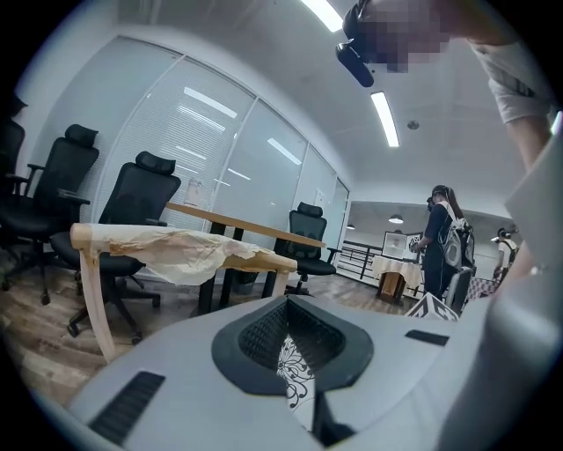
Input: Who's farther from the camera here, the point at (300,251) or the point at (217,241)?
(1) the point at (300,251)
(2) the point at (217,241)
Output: (1) the point at (300,251)
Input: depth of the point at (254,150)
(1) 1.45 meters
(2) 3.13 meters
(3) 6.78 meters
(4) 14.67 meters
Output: (1) 1.45 meters
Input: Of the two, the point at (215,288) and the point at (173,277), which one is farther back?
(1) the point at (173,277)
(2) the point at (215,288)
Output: (2) the point at (215,288)
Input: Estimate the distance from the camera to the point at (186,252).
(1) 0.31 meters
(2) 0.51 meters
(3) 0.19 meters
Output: (3) 0.19 meters
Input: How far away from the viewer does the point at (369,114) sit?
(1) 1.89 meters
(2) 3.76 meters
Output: (1) 1.89 meters
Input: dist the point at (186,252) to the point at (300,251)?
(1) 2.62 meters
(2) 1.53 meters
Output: (2) 1.53 meters
